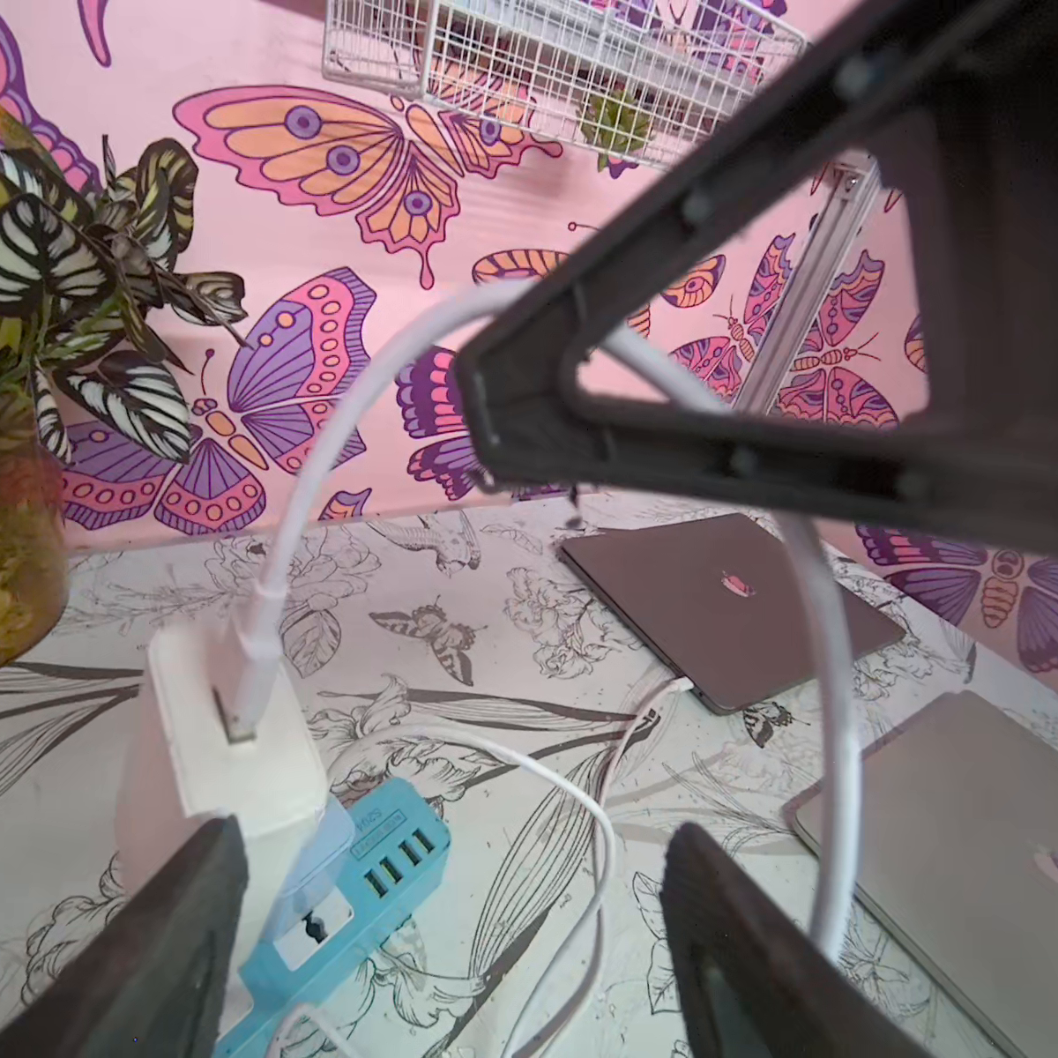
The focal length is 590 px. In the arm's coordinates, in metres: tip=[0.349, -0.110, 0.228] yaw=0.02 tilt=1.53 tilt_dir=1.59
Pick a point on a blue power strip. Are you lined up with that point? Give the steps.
Blue power strip: at (370, 878)
Going straight down, the gripper lands: below the picture
Offset right in the picture ≈ -0.005 m
Offset up in the picture ≈ 0.111 m
Picture right, in the arm's axes = (cos(yaw), sin(yaw)) = (cos(0.02), sin(0.02)) = (1.000, 0.020)
Picture up, in the arm's axes = (-sin(yaw), cos(yaw)) = (-0.020, 1.000)
Move = offset right * picture right + offset up * picture up = -0.005 * (1.000, 0.020) + 0.111 * (-0.020, 1.000) = (-0.007, 0.111) m
Goal = tip + move = (0.349, -0.110) + (-0.007, 0.111) = (0.342, 0.001) m
Distance to move = sqrt((-0.007)^2 + 0.111^2) = 0.111 m
Lined up (within 0.02 m)? 0.111 >= 0.02, so no
